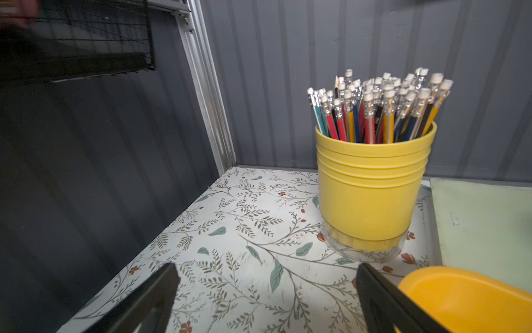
How far ahead along the tool axis is the yellow pencil cup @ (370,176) from the TCP? I need it in inches. Just the number.
Answer: 3.6
left or right of the jaws: the yellow pencil cup
Answer: right
